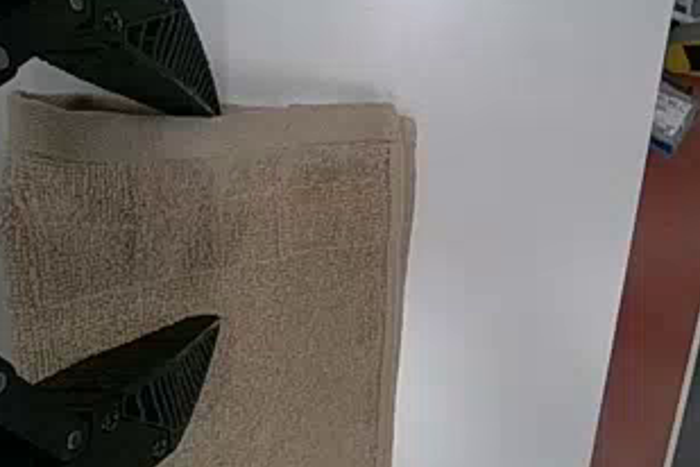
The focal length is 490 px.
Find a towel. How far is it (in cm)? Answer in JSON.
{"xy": [232, 216], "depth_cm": 20.5}
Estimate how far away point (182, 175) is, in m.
0.189
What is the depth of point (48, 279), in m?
0.169
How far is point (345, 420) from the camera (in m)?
0.266
